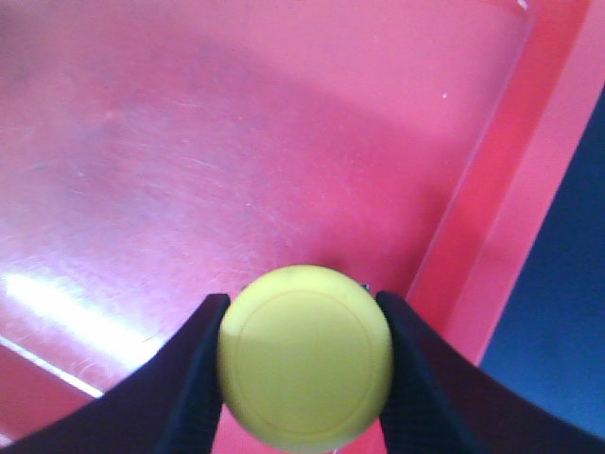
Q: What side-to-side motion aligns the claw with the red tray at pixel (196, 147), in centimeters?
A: That's 4.4 cm to the left.
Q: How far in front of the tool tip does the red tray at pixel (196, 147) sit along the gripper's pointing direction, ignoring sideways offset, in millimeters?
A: Around 98 mm to go.
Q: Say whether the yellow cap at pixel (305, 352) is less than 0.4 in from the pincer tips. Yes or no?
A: no
